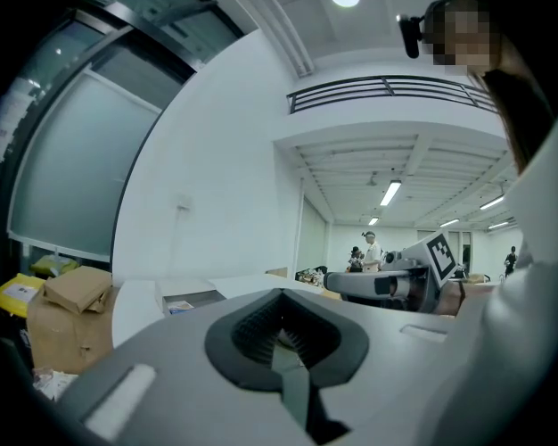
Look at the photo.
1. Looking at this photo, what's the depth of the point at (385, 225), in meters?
About 4.723 meters.
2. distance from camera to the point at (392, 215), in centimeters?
About 421.9 centimeters.
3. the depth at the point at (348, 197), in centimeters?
About 381.2 centimeters.
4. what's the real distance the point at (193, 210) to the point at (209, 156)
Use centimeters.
About 44.1 centimeters.
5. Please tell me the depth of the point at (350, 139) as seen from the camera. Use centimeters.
About 174.8 centimeters.
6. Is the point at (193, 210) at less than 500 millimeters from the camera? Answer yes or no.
No.
